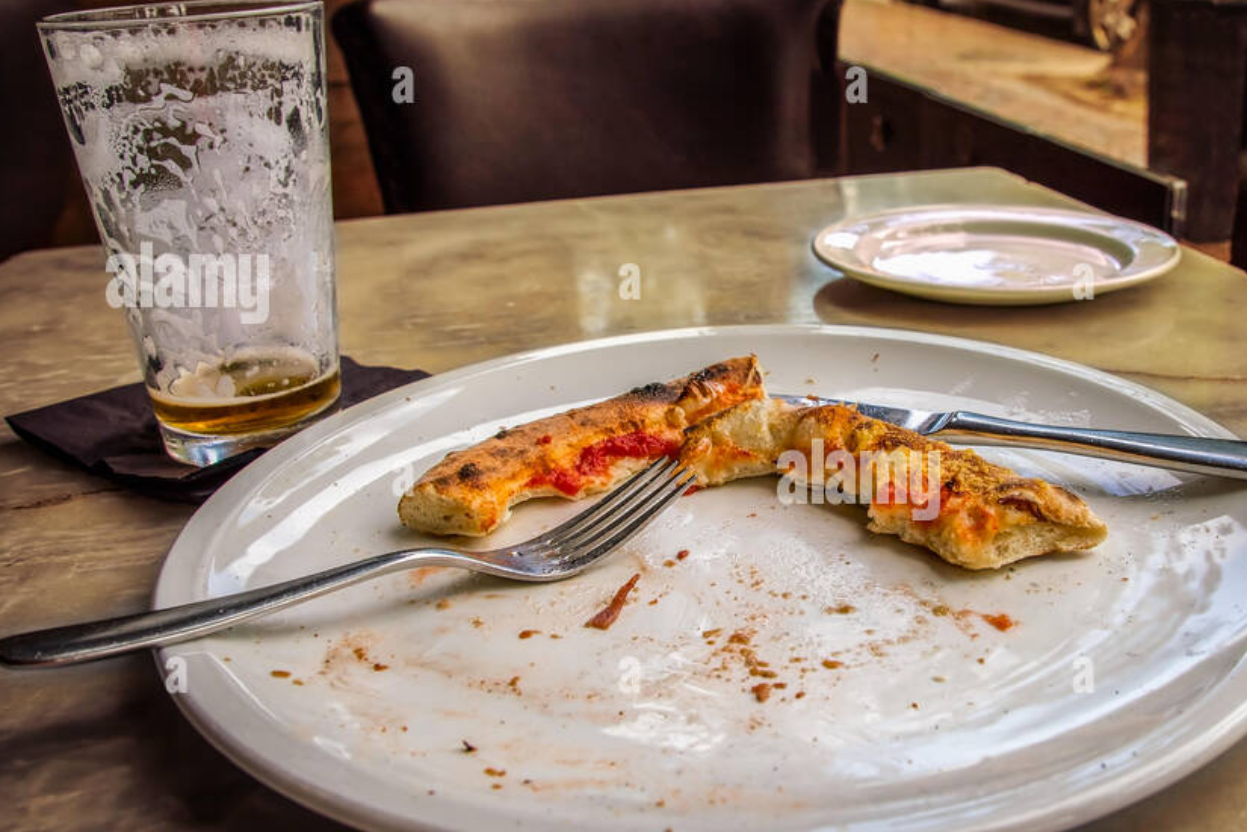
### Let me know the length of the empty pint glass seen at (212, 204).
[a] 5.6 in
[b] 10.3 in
[a] 5.6 in

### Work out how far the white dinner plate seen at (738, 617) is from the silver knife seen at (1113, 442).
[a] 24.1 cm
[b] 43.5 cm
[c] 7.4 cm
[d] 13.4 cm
[d] 13.4 cm

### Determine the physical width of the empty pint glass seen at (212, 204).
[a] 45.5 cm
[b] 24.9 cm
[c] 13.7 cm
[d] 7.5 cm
[d] 7.5 cm

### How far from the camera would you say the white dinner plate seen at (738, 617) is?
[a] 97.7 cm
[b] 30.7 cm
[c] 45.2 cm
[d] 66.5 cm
[c] 45.2 cm

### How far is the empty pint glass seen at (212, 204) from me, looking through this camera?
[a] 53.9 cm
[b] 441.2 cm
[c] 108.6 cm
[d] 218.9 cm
[a] 53.9 cm

